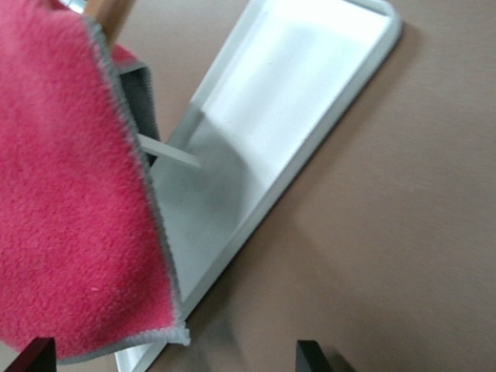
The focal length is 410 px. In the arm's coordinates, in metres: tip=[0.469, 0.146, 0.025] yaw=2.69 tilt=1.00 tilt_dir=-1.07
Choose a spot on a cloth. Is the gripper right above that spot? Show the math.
Cloth: pixel (21, 200)
Where the gripper would land: (242, 349)
Error right in the picture ≈ -0.015 m
Error up in the picture ≈ 0.054 m
Picture right, in the arm's axes = (cos(yaw), sin(yaw)) = (cos(2.69), sin(2.69)) = (-0.900, 0.436)
Picture up, in the arm's axes = (-sin(yaw), cos(yaw)) = (-0.436, -0.900)
Move = error right × picture right + error up × picture up = -0.015 × (-0.900, 0.436) + 0.054 × (-0.436, -0.900) = (-0.010, -0.055) m
New position = tip + move = (0.469, 0.146) + (-0.010, -0.055) = (0.459, 0.091) m
Length of the move = √((-0.010)² + (-0.055)²) = 0.056 m
Lined up (within 0.02 m)? 0.056 ≥ 0.02, so no
